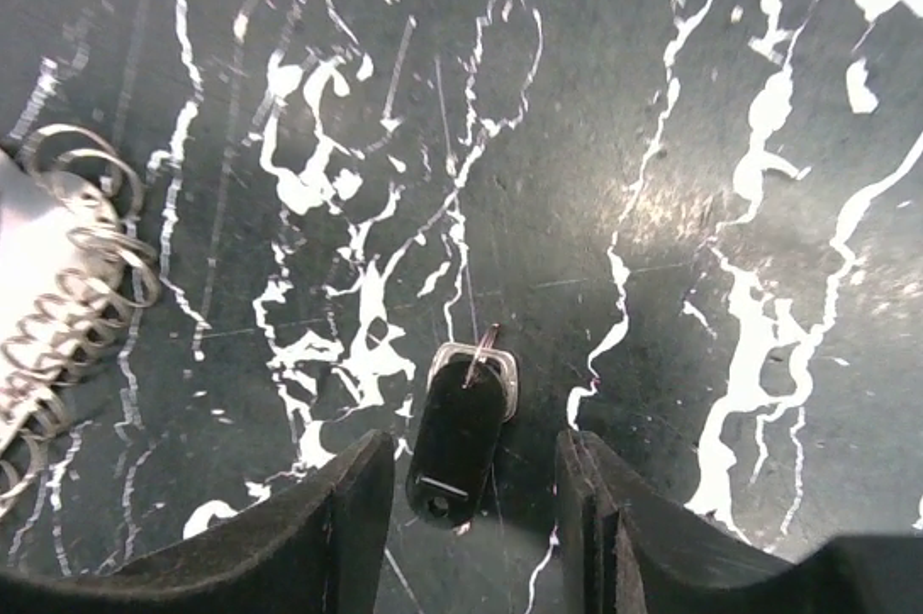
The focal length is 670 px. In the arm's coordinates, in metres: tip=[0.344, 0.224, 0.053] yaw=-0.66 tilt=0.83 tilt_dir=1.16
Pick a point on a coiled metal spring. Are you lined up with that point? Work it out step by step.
Coiled metal spring: at (73, 323)
Spot straight below the gripper: (506, 421)
Error right in the picture ≈ -0.139 m
Error up in the picture ≈ 0.025 m
Picture right, in the arm's axes = (cos(yaw), sin(yaw)) = (cos(-0.66), sin(-0.66)) = (0.790, -0.613)
Picture up, in the arm's axes = (-sin(yaw), cos(yaw)) = (0.613, 0.790)
Move = error right × picture right + error up × picture up = -0.139 × (0.790, -0.613) + 0.025 × (0.613, 0.790) = (-0.094, 0.105) m
Goal = tip + move = (0.344, 0.224) + (-0.094, 0.105) = (0.250, 0.329) m
Distance to move = √((-0.094)² + 0.105²) = 0.141 m
Lined up (within 0.02 m)? 0.141 ≥ 0.02, so no
